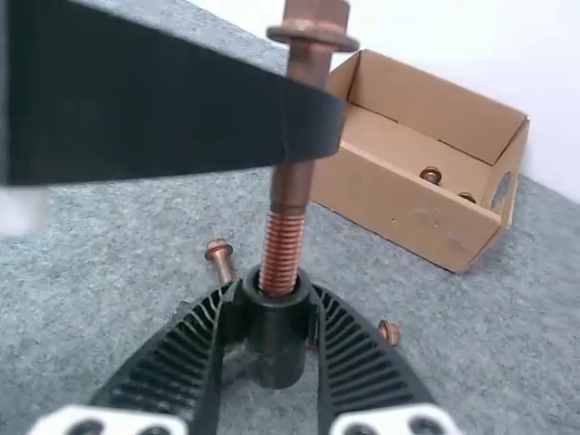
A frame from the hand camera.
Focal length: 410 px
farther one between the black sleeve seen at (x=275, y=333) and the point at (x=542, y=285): The point at (x=542, y=285).
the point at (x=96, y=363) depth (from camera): 237 millimeters.
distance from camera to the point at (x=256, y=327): 115 millimeters.
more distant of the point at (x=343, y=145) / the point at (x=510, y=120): The point at (x=510, y=120).
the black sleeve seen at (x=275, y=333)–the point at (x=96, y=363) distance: 173 millimeters.
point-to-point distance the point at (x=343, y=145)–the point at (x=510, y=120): 213 millimeters.
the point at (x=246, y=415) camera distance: 235 millimeters.
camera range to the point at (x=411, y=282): 323 millimeters.
